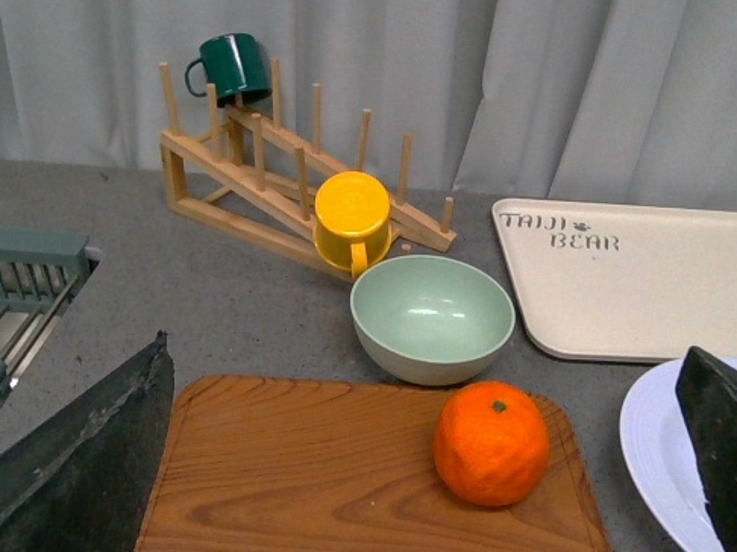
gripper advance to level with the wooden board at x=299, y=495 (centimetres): 19
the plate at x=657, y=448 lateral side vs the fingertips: right
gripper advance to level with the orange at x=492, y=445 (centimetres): 18
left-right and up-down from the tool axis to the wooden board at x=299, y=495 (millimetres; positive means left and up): (53, -274)
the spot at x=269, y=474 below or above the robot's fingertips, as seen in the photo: below
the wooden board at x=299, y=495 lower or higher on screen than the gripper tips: lower
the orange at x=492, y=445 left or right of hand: right
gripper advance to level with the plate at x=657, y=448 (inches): 9
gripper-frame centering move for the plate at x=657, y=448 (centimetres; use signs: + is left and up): (-20, -27)
